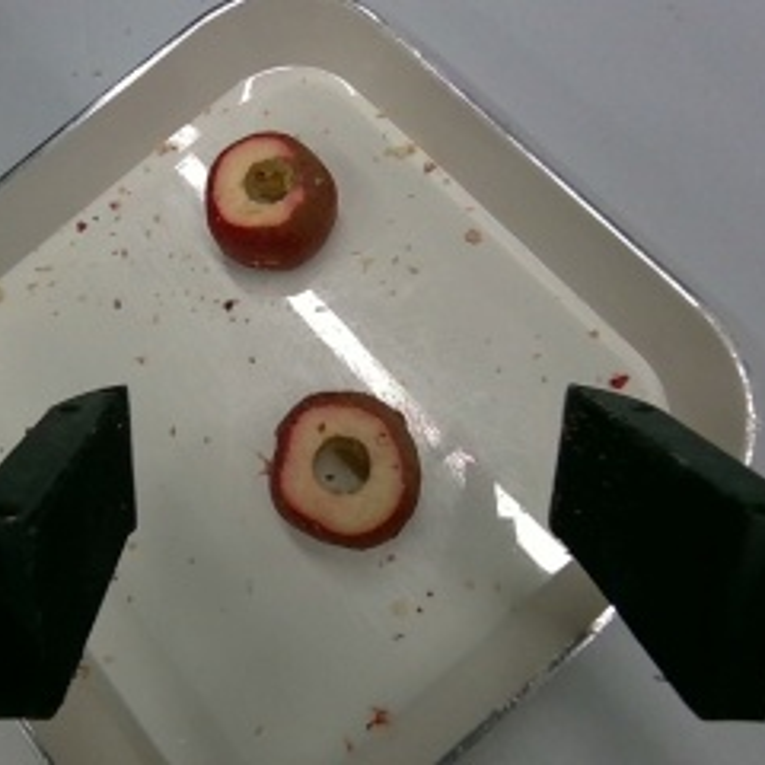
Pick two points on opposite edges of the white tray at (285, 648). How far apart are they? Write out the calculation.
True size ≈ 15.0 cm
Edges: (42, 151), (522, 696)
Apparent size = √((522 − 42)² + (696 − 151)²) = 726 px
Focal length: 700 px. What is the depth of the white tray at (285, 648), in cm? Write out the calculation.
Depth = focal length × true size ÷ apparent size = 700 × 15.0 ÷ 726 = 14.5 cm
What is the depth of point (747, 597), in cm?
6.5
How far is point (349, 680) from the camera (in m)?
0.139
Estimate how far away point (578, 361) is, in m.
0.148
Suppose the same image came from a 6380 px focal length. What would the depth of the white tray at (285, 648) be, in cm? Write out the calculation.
Depth = focal length × true size ÷ apparent size = 6380 × 15.0 ÷ 726 = 131.8 cm
